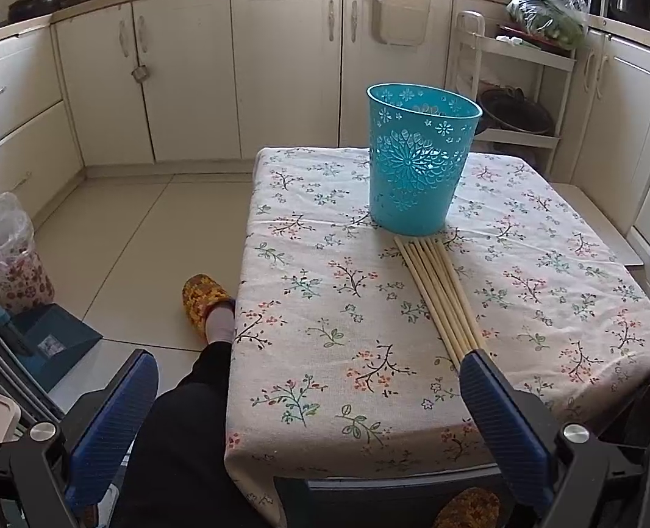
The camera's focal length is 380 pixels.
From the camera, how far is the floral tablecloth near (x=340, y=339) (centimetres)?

32.5 cm

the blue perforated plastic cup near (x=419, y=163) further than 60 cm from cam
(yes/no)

no

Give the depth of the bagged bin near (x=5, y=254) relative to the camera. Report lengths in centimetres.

67.8 cm

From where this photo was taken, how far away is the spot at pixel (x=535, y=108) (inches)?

41.9 in

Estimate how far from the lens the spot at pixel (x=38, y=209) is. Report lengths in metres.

1.096 m

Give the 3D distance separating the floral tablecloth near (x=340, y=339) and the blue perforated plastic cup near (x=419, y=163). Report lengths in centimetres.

20.1 cm

